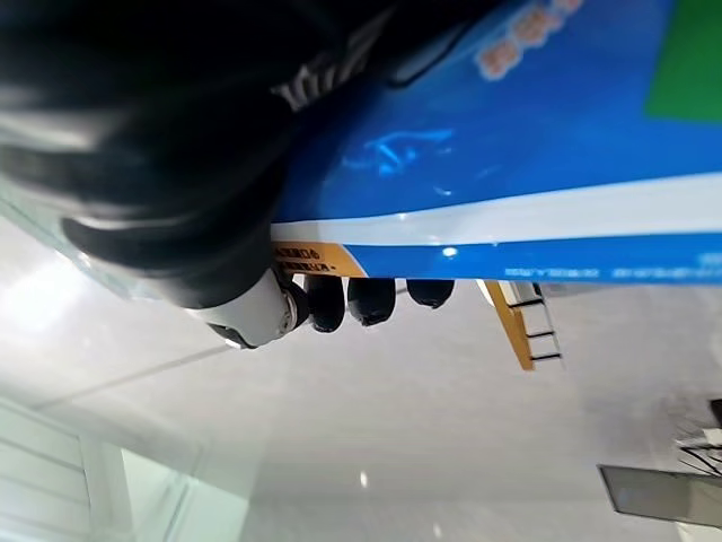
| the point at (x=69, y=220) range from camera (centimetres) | 6 |
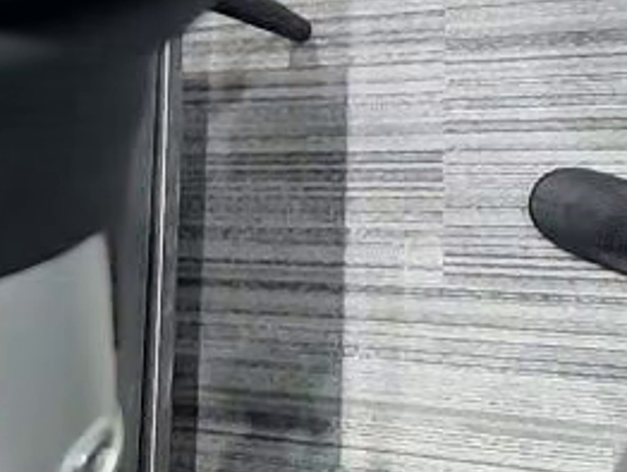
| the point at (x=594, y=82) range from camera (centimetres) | 55 |
